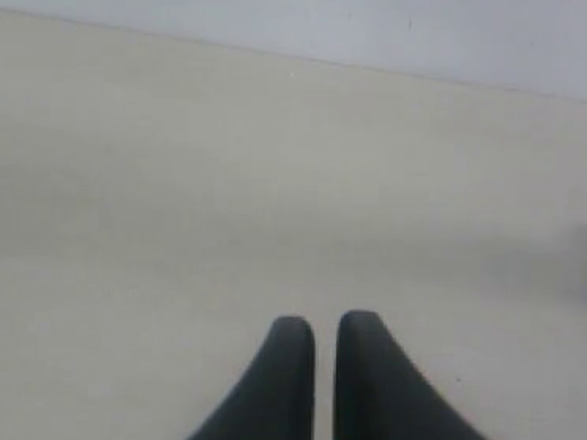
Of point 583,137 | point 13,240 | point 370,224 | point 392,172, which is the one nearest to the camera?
point 13,240

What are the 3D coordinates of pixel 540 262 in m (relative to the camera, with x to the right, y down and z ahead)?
(0.156, 0.027, 0.485)

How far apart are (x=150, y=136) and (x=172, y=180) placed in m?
0.057

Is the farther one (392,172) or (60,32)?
(60,32)

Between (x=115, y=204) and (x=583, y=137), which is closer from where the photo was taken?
(x=115, y=204)

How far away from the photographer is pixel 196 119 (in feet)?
1.865

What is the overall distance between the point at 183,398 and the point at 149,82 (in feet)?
1.039

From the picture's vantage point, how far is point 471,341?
0.414 meters

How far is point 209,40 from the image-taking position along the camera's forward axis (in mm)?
693

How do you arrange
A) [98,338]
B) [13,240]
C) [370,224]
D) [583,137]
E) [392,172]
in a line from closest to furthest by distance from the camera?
[98,338]
[13,240]
[370,224]
[392,172]
[583,137]

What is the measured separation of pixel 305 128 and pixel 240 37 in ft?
0.494

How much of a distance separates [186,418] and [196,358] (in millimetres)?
35

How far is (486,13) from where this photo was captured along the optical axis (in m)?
0.671

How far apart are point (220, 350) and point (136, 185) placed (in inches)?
5.80

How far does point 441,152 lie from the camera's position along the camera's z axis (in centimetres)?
58.8

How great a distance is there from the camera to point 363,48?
694mm

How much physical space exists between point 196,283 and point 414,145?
0.792 ft

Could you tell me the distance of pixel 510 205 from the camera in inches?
21.18

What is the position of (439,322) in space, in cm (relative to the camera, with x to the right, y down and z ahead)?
(7.9, 5.6, 42.0)

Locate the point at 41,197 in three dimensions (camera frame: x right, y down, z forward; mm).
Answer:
(-146, -13, 459)

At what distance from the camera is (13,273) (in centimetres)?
40.6

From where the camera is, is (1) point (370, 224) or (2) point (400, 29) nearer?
(1) point (370, 224)

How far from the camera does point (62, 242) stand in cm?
43.0
